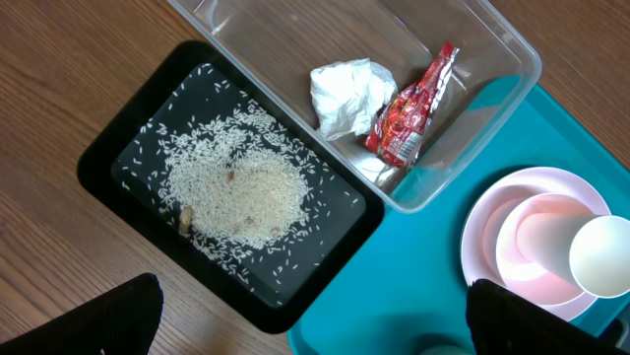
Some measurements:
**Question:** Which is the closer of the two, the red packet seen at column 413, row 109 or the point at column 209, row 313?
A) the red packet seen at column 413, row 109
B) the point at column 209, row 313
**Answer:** A

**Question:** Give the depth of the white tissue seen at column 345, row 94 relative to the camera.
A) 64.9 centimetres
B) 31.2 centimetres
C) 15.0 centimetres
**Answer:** B

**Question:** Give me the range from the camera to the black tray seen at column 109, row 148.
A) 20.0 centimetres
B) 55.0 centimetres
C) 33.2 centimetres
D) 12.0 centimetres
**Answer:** C

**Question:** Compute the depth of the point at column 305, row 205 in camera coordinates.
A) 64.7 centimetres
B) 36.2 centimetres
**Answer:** B

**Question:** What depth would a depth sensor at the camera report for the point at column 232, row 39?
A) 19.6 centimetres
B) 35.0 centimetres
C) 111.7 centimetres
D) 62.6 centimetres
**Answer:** B

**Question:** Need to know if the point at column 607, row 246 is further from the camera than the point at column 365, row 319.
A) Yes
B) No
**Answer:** B

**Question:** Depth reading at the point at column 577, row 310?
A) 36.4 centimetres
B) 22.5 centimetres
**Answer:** A

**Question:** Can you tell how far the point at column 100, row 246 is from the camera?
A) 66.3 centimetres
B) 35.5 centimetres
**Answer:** B

